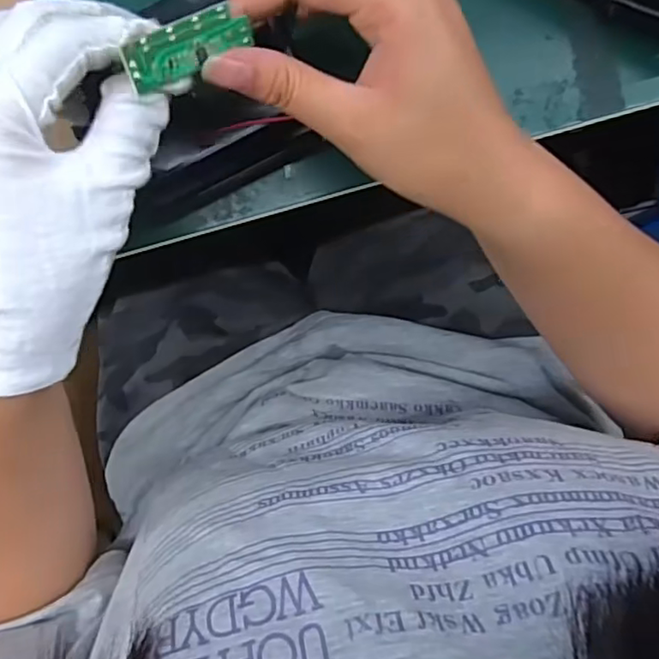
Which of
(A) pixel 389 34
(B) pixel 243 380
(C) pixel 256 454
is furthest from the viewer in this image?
(B) pixel 243 380

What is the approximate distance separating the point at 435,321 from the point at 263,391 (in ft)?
0.44

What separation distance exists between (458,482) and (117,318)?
0.30 meters

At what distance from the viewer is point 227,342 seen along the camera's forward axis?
1.454 feet

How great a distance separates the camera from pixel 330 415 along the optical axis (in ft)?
1.31

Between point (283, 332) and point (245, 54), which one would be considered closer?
point (245, 54)

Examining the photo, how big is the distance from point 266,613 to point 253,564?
1.9 centimetres

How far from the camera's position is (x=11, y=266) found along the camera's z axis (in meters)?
0.19

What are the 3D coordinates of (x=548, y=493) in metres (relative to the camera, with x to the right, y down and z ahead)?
(0.083, 0.062, 0.246)

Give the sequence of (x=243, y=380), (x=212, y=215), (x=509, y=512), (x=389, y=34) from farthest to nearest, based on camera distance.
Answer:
(x=243, y=380), (x=212, y=215), (x=509, y=512), (x=389, y=34)

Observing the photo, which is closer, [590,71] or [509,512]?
[509,512]

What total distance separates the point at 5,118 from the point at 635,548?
0.843 ft

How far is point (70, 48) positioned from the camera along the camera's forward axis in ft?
0.59

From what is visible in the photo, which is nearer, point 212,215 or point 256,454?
point 212,215

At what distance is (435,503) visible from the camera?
0.842 ft

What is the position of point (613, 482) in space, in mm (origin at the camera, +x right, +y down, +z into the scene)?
(112, 60, 257)

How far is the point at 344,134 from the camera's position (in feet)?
0.71

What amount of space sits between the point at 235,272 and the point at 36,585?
0.805ft

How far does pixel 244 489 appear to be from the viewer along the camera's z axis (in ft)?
0.92

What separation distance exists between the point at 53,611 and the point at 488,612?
8.51 inches

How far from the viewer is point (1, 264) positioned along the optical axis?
187 mm

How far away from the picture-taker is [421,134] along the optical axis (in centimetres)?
21.2

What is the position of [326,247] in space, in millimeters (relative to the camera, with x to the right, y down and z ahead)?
(-5, -70, 495)
